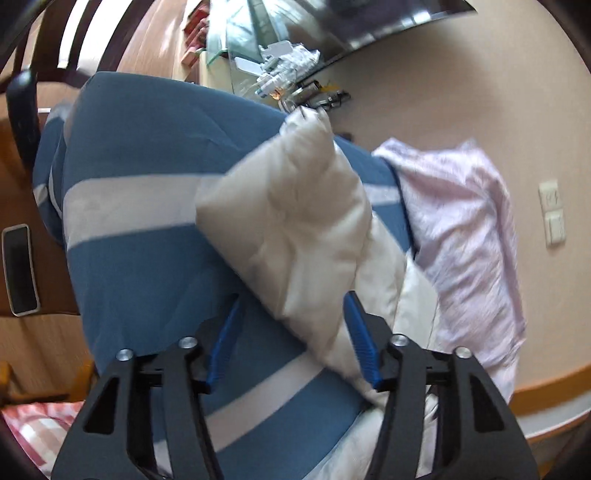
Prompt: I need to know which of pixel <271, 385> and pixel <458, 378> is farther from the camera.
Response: Pixel <271, 385>.

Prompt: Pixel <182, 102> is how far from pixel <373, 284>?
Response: Approx. 189mm.

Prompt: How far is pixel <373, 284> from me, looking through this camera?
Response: Approx. 176mm.

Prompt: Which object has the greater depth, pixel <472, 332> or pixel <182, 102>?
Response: Pixel <472, 332>.

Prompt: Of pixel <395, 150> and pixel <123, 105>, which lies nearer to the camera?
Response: Pixel <123, 105>.

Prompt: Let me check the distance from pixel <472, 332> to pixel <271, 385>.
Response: Approx. 492mm.

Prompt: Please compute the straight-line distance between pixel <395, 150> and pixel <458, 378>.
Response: Approx. 449mm.

